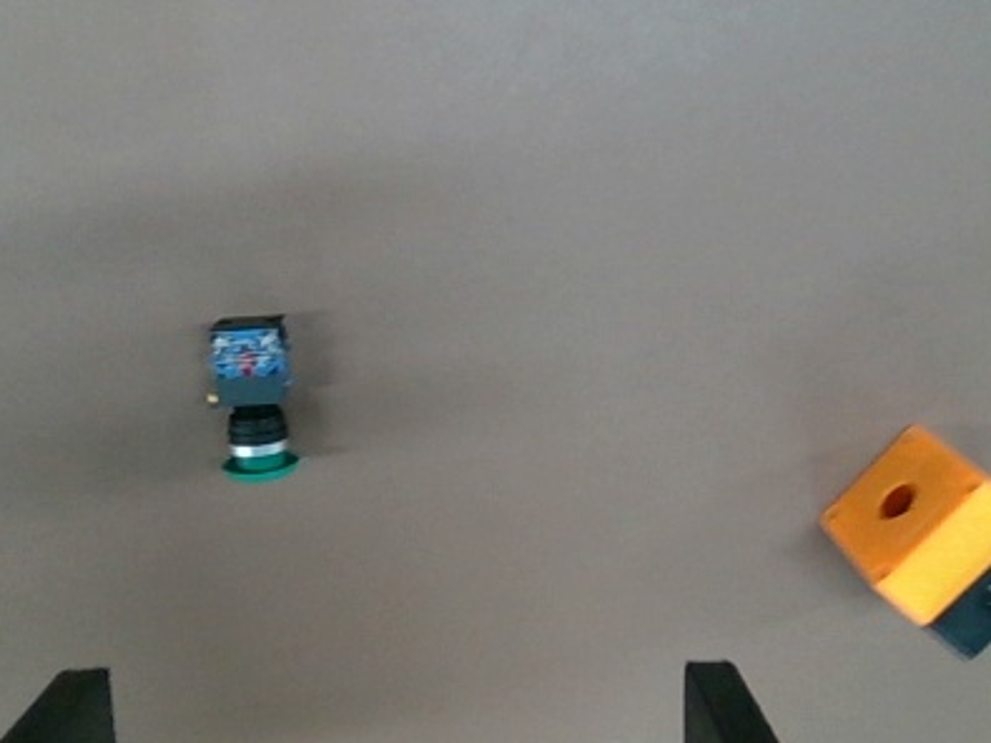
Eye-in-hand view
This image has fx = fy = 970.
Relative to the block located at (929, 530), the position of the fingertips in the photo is lower.
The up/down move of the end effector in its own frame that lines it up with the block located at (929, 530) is 0.07 m down.
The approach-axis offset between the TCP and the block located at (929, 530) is 0.28 m.
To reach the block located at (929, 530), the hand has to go right.
